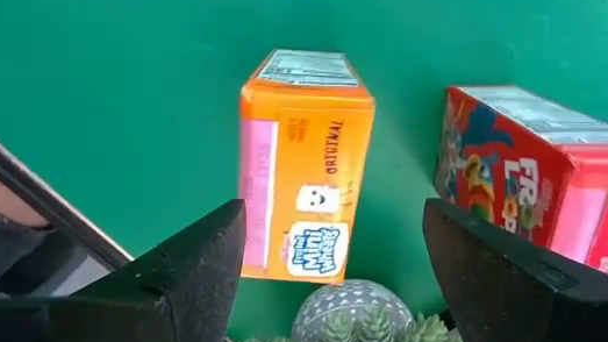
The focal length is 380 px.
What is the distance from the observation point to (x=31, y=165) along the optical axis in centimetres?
27.1

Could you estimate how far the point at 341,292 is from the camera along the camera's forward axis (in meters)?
0.277

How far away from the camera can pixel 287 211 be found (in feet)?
0.438

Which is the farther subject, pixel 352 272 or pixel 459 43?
pixel 352 272

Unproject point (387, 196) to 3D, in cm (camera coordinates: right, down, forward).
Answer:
(5.9, 1.7, 26.7)

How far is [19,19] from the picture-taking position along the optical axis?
0.760ft

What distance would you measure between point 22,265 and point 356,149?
28.3cm

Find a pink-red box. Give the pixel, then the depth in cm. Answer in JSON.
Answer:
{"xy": [543, 169], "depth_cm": 14.0}

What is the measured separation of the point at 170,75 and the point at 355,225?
0.163 metres

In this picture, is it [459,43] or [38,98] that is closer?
[459,43]

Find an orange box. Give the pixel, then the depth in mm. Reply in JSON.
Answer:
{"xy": [305, 169], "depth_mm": 128}

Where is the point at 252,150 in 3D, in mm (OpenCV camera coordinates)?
(-17, -7, 126)

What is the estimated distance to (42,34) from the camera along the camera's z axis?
0.235 metres

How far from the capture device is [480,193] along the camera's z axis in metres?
0.189

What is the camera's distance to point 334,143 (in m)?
0.124

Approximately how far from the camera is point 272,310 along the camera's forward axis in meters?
0.315

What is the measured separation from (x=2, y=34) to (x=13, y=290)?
7.26 inches

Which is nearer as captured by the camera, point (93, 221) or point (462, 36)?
point (462, 36)

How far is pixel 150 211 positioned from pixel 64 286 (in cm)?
9.2
